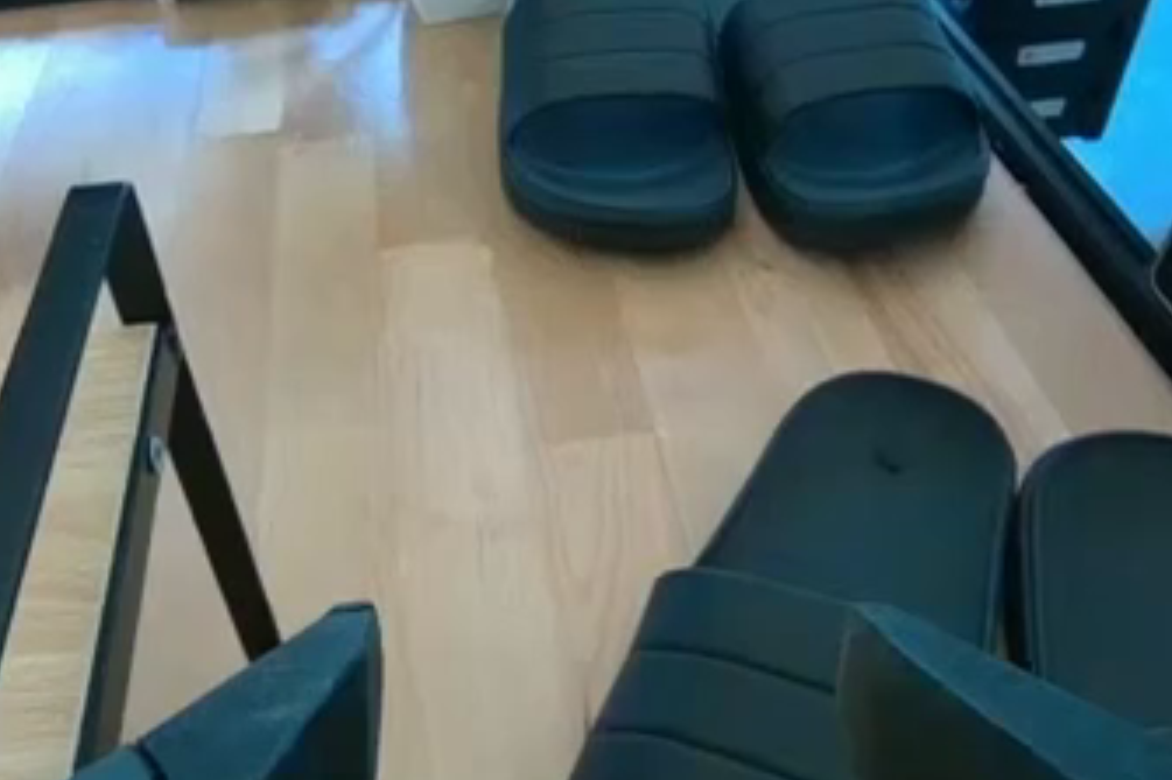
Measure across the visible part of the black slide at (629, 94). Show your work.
Actual size ≈ 8.9 cm
Endpoints: (505, 94), (718, 94)
Apparent size = 718 - 505 = 213 px
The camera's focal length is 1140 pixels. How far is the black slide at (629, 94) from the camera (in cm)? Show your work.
Depth = focal length * actual size / apparent size = 1140 * 8.9 / 213 = 47.6 cm
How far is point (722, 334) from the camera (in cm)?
42.6
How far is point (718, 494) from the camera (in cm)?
37.0
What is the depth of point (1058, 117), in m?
0.807
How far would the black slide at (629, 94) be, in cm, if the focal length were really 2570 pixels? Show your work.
Depth = focal length * actual size / apparent size = 2570 * 8.9 / 213 = 107.4 cm
